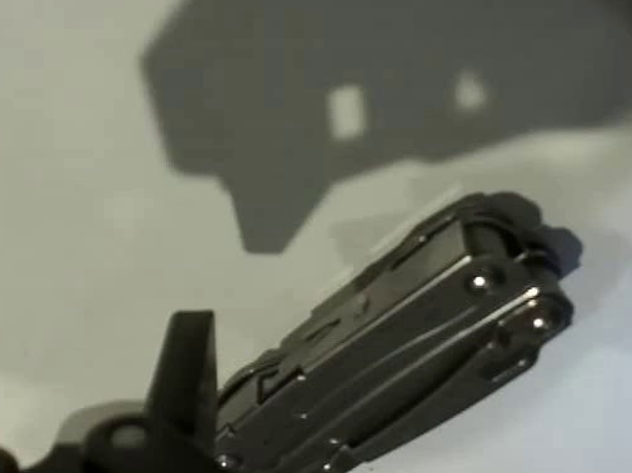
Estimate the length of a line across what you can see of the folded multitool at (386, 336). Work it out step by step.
Actual size: about 3.4 cm
Opposite edges: (345, 285), (451, 416)
Apparent size = sqrt((451 - 345)^2 + (416 - 285)^2) = 169 px
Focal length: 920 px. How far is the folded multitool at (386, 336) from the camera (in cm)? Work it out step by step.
Distance from the camera = focal length * actual size / apparent size = 920 * 3.4 / 169 = 18.5 cm
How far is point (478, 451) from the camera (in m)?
0.24
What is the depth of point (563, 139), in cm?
16.5
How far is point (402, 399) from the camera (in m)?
0.18
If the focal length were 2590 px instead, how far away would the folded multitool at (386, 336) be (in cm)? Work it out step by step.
Distance from the camera = focal length * actual size / apparent size = 2590 * 3.4 / 169 = 52.1 cm
